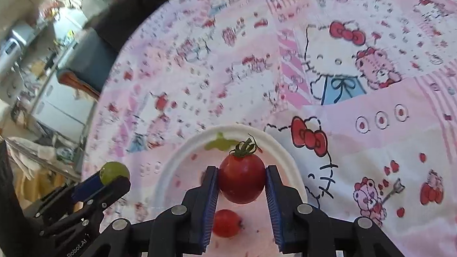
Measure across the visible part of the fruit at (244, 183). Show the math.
True size ≈ 3.5 cm
Edges: (232, 150), (251, 202)
Size in the image = √((251 − 232)² + (202 − 150)²) = 55 px
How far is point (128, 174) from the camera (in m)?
0.177
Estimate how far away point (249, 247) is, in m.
0.185
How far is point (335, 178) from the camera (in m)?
0.168
